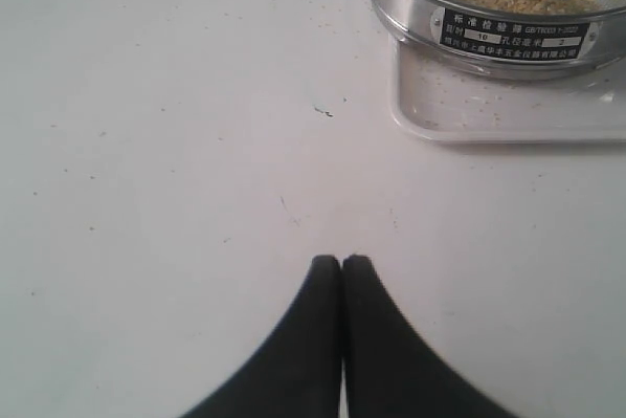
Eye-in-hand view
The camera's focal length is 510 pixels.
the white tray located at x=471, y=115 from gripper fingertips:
0.207 meters
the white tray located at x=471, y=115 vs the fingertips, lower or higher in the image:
higher
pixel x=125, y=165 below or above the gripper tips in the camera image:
above
